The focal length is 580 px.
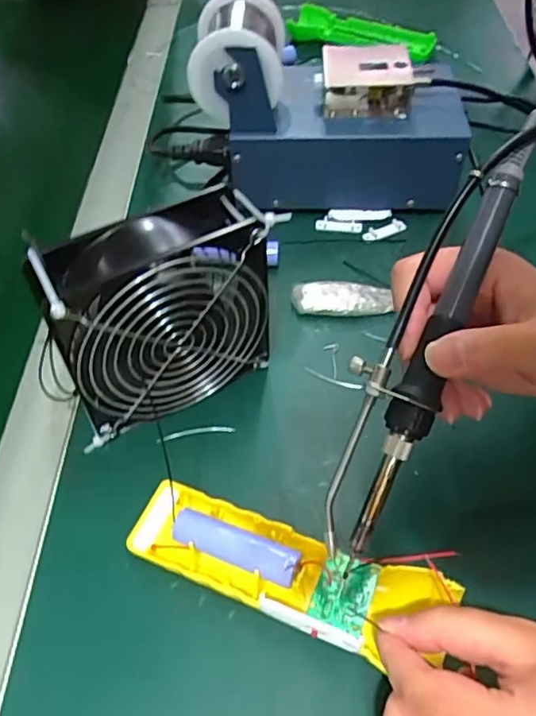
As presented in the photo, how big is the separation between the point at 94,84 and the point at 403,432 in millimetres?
963

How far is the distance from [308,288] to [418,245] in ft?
0.355

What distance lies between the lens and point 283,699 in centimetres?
27.1

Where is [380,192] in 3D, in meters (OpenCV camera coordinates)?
(0.089, -0.131, 0.466)

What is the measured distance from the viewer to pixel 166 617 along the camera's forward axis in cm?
29.8

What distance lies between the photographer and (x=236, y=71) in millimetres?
400

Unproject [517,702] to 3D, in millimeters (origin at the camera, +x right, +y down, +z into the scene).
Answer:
(83, 115, 193)

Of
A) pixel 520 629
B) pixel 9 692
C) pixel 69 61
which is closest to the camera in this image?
pixel 520 629

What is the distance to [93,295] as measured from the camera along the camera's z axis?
27.5cm

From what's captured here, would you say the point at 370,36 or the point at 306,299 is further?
the point at 370,36

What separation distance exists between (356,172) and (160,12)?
45.6 cm

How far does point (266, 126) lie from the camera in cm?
43.1

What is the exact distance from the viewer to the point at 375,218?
0.482 meters

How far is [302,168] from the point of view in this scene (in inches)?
17.95

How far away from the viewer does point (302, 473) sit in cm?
34.4

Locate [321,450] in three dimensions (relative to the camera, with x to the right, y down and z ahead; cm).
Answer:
(3.3, 5.6, 35.1)

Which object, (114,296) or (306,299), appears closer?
(114,296)

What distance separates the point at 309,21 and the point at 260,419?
0.488m

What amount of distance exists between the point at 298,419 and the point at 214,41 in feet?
0.830

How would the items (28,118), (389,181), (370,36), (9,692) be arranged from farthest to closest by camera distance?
1. (28,118)
2. (370,36)
3. (389,181)
4. (9,692)

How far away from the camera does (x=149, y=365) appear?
32.7cm

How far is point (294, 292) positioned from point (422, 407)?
193 millimetres

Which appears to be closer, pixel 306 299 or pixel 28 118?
pixel 306 299
